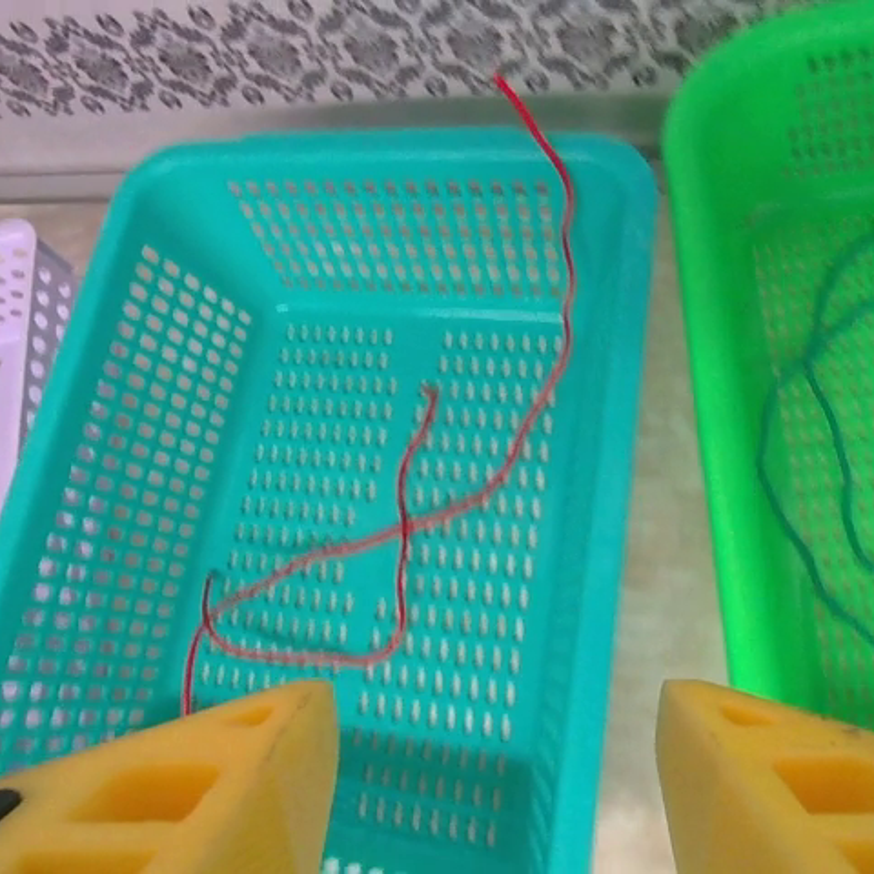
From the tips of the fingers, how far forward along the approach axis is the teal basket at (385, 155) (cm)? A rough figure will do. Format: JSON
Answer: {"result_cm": 28}
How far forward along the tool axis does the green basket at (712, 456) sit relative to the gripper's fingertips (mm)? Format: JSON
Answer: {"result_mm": 164}
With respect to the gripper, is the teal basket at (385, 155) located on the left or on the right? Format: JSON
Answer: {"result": "left"}
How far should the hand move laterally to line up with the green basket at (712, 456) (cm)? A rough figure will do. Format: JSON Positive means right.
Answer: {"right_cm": 8}
